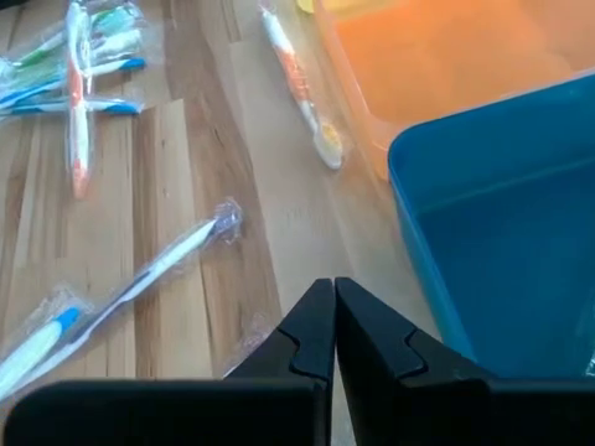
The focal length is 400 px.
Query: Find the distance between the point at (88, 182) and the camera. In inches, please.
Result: 11.5 inches
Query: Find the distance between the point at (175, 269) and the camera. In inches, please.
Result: 9.7 inches
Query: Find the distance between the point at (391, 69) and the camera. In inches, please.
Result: 11.4 inches
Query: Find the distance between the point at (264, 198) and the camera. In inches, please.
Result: 10.2 inches
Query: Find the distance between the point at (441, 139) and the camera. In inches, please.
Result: 7.5 inches
